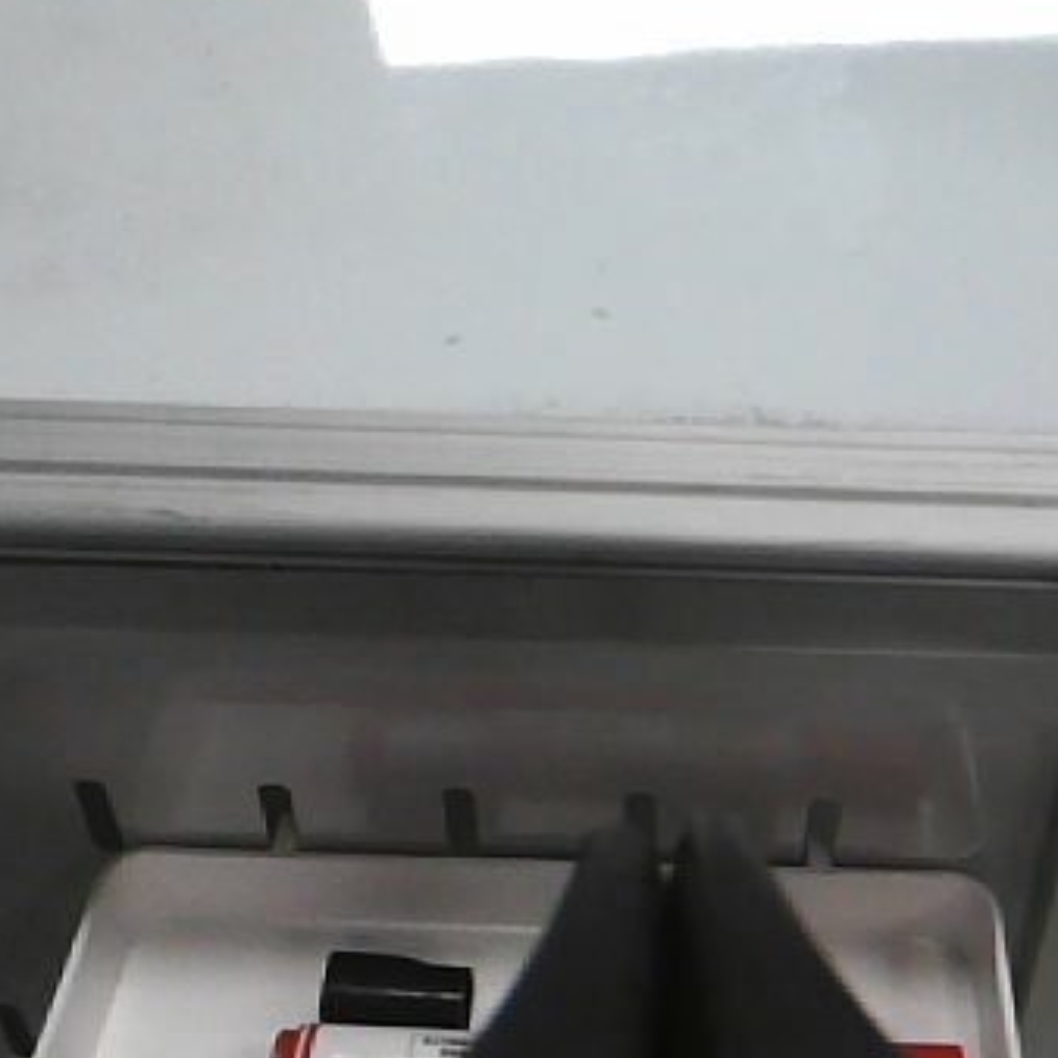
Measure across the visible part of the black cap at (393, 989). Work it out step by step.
Physical size ≈ 3.3 cm
Edges: (320, 987), (470, 993)
Size in the image = √((470 - 320)² + (993 - 987)²) = 150 px
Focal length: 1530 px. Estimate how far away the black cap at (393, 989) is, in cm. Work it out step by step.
Depth = focal length × physical size / size in the image = 1530 × 3.3 / 150 = 33.7 cm
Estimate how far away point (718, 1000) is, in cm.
8.7
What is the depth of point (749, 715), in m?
0.318
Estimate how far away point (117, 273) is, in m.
0.236
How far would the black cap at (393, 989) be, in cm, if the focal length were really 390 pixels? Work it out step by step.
Depth = focal length × physical size / size in the image = 390 × 3.3 / 150 = 8.6 cm
